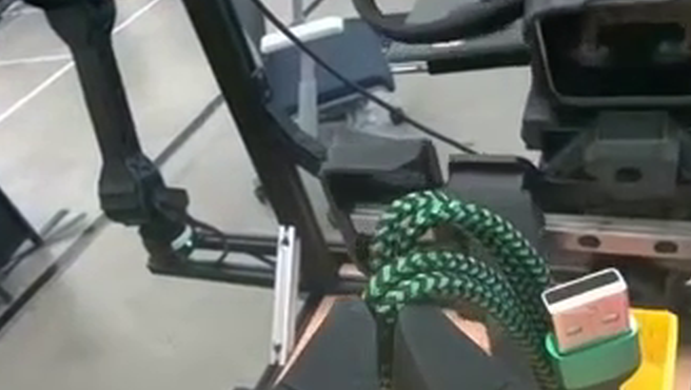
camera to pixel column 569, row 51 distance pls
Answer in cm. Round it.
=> 18 cm, roughly.
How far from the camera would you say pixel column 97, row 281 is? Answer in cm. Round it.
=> Around 248 cm.
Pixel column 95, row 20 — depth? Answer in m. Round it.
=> 0.84 m, roughly.
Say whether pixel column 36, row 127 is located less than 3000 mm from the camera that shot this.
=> no
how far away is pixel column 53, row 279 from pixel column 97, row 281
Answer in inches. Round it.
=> Just about 9 in.
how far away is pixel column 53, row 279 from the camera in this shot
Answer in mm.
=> 2577 mm or so.
